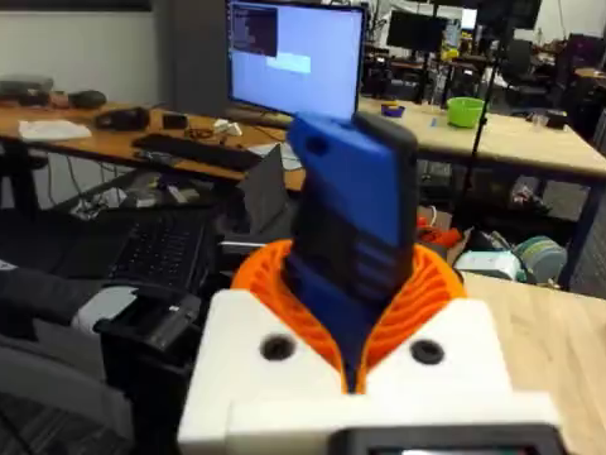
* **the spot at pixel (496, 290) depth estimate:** 82 cm
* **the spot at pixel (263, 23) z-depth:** 159 cm
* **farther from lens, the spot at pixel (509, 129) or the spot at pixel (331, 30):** the spot at pixel (509, 129)
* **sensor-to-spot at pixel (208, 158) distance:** 158 cm
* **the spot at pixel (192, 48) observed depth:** 325 cm
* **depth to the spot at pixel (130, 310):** 40 cm
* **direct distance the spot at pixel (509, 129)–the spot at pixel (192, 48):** 217 cm
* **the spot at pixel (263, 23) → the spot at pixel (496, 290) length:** 123 cm
